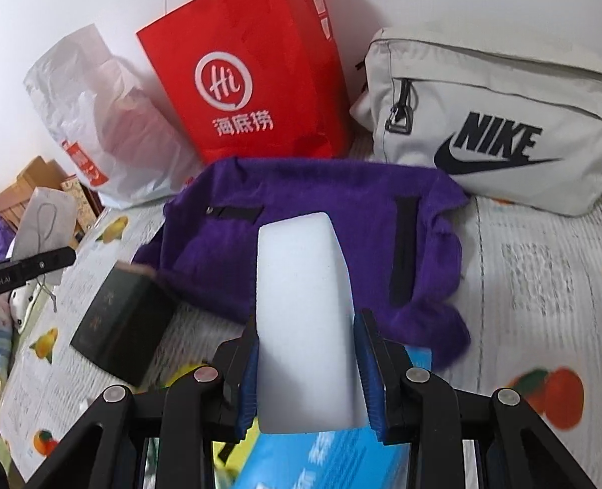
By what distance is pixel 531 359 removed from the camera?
0.18 meters

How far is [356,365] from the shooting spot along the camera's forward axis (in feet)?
0.31

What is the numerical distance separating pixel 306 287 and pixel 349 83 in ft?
1.34

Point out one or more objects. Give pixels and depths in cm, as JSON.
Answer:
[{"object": "white sponge", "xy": [302, 313], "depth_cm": 9.6}, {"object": "purple towel", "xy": [305, 188], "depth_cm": 39.1}, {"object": "red bag", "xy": [251, 68], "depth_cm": 31.3}]

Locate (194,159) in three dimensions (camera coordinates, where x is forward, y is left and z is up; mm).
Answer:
(489, 182, 143)

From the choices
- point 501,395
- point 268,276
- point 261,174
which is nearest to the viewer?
point 501,395

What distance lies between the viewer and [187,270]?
35.5 centimetres

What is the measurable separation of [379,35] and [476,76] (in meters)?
0.12

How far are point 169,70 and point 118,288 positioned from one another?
0.29 meters

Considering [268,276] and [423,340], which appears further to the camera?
[423,340]

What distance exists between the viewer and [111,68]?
0.34 meters

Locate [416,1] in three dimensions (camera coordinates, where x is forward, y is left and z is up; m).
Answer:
(0.297, -0.153, 0.329)

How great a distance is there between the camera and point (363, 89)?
1.225 feet

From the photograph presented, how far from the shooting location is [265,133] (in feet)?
1.27

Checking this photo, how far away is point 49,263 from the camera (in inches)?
7.87

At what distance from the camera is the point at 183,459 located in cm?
4.6

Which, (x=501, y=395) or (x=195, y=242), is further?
(x=195, y=242)

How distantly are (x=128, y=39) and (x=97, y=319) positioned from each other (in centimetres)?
50.1
